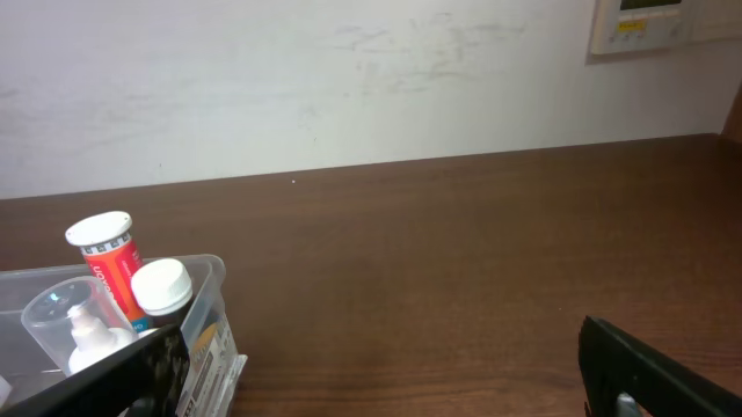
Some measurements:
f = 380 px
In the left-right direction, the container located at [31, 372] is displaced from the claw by 28.0 cm to the left.
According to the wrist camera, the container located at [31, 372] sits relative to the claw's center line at 18.3 cm down.
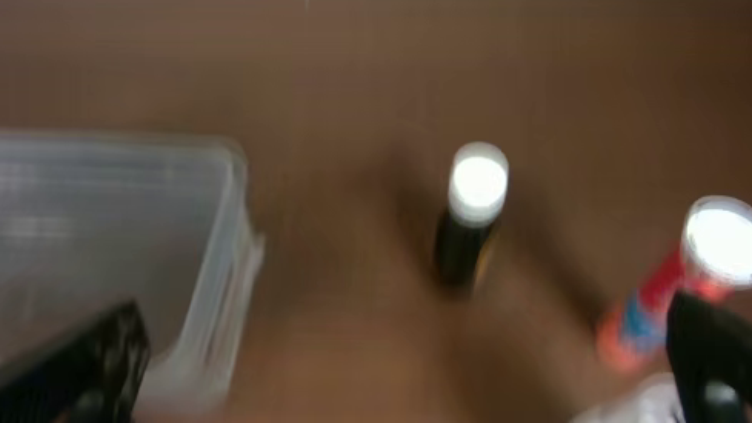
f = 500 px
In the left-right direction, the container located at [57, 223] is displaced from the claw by 24.6 cm to the left.
